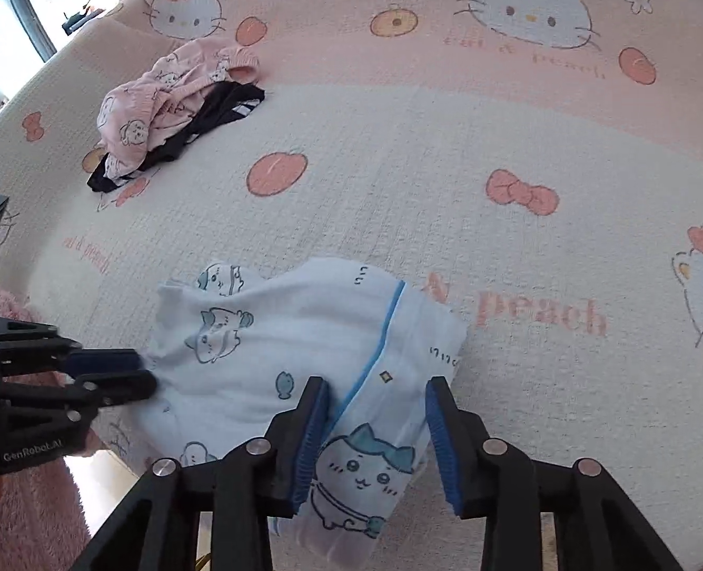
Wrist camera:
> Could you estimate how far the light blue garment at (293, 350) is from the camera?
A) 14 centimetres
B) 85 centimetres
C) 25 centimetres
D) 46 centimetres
A
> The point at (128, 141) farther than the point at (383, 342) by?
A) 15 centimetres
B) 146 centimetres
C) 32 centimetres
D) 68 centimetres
A
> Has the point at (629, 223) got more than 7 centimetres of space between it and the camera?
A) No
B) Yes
B
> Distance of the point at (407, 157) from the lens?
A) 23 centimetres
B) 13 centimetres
A
